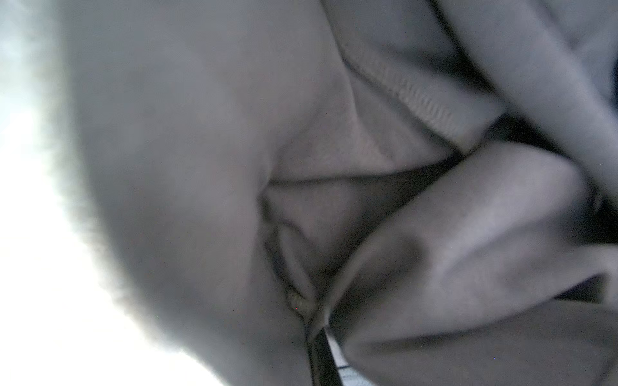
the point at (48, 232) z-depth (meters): 0.061
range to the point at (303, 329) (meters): 0.084
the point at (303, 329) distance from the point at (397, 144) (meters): 0.071
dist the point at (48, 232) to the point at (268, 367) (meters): 0.078
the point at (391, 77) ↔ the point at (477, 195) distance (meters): 0.039
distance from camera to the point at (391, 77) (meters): 0.060
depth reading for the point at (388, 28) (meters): 0.058
